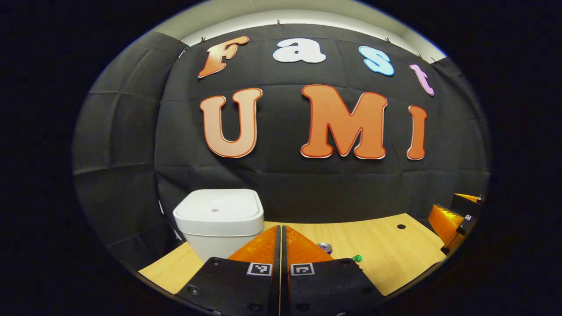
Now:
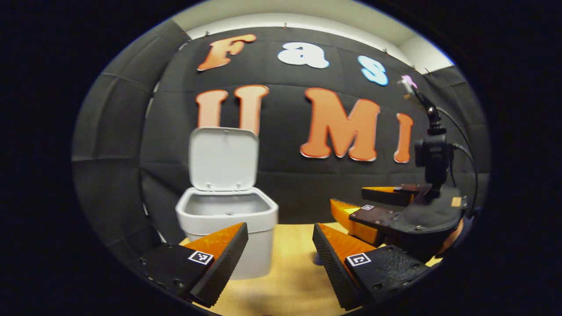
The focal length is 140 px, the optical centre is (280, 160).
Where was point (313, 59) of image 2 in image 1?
[309, 55]
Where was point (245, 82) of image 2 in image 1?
[243, 85]
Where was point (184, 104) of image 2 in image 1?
[190, 111]
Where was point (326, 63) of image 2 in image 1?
[323, 57]
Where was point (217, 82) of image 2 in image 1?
[218, 87]
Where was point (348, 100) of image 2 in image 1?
[350, 95]
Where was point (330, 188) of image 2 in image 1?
[336, 189]
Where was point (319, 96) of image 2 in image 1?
[317, 93]
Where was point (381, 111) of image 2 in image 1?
[388, 104]
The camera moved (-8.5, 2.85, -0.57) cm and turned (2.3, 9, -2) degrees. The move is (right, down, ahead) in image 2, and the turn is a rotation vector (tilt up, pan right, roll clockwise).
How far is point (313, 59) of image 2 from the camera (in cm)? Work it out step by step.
Same point in image 1: (309, 55)
Lens distortion: too large to triangulate
Depth by eye ≈ 52.2 cm
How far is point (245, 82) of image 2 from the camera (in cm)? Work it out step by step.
Same point in image 1: (243, 85)
Lens distortion: too large to triangulate
Depth by eye ≈ 54.8 cm
